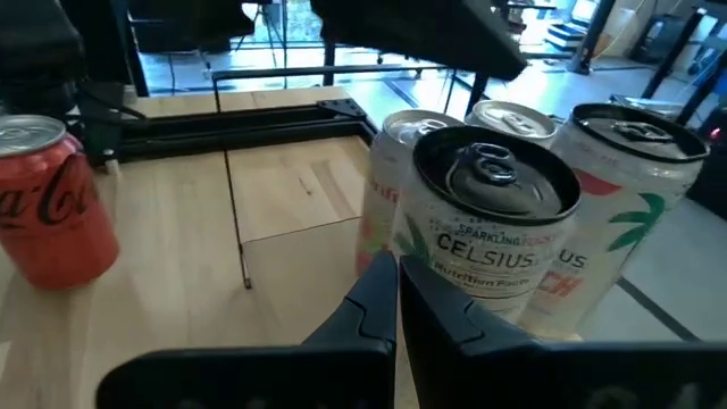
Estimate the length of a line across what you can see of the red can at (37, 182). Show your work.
Real size ~ 12.8 cm
Edges: (13, 116), (75, 286)
Size in the image = sqrt((75 - 13)**2 + (286 - 116)**2) = 181 px
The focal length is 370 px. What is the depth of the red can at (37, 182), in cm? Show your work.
Distance = focal length * real size / size in the image = 370 * 12.8 / 181 = 26.2 cm
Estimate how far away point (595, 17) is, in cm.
385.3
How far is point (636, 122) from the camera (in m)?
0.170
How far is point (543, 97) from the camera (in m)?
3.201
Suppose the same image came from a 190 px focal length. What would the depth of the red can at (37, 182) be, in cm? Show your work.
Distance = focal length * real size / size in the image = 190 * 12.8 / 181 = 13.4 cm
